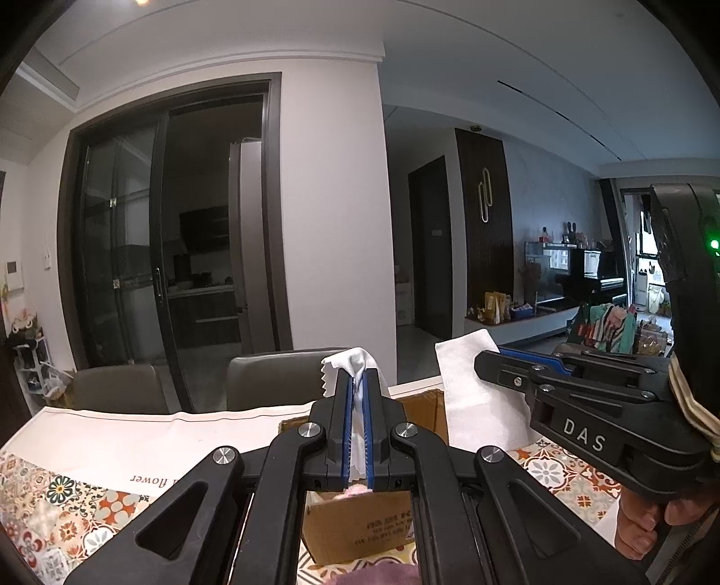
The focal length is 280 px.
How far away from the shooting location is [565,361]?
0.13 meters

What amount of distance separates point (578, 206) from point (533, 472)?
4.17 meters

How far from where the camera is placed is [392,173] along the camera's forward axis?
3.50 meters

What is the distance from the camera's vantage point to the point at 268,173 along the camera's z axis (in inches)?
49.17

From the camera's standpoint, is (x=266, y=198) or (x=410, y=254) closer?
(x=266, y=198)

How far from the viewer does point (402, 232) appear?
3678 millimetres

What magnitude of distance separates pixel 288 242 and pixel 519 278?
8.285 ft

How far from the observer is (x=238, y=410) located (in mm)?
621

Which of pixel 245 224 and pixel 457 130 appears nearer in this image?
pixel 245 224

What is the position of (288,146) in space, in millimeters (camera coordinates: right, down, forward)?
(-354, -827, 1238)

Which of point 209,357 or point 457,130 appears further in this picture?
point 209,357

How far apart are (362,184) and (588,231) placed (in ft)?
12.46

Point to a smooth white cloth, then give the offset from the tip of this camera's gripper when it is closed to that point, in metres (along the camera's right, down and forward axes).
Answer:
(355,367), offset (0.000, -0.005, 0.003)

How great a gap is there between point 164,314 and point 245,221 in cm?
70.8

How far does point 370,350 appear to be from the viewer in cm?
154.9

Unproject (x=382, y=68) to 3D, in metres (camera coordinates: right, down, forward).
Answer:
(0.200, -1.862, 1.568)

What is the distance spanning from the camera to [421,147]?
2.83m

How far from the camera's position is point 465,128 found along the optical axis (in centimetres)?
219.8
